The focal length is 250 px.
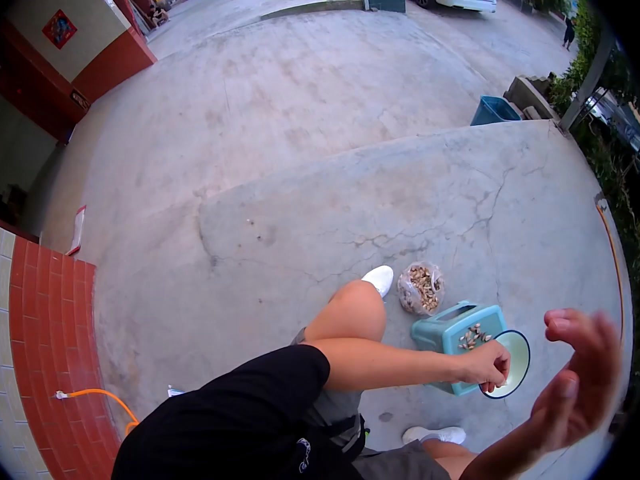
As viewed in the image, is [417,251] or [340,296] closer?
[340,296]

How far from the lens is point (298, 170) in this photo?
116.1 cm

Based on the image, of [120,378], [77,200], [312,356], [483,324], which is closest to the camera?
[312,356]

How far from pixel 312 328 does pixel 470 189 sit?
1.04 metres

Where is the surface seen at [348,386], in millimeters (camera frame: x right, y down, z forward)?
(49, 230, 338)

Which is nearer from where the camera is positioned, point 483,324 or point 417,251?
point 483,324

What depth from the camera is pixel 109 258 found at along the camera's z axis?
4.051ft

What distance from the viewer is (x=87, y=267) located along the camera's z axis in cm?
112.2

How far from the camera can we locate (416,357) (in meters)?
0.32

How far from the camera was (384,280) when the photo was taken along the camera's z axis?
0.88 meters

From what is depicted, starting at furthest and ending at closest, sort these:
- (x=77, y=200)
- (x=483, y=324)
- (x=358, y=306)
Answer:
(x=77, y=200) → (x=483, y=324) → (x=358, y=306)

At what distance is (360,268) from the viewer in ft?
3.14

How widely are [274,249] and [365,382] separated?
773 mm

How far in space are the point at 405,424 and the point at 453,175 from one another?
3.683ft

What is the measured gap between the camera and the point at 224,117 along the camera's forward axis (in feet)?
5.81

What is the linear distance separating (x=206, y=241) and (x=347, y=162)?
30.55 inches

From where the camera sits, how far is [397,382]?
32.3 cm

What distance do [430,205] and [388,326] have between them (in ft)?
1.79

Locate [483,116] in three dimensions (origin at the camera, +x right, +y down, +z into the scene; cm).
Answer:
(120.4, -88.2, 133.2)

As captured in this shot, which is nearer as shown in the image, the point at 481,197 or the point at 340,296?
the point at 340,296

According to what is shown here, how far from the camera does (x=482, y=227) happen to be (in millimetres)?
943

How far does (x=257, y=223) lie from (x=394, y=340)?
0.76 metres

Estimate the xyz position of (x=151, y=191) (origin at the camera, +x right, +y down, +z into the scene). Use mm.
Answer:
(-1223, -360, 1470)
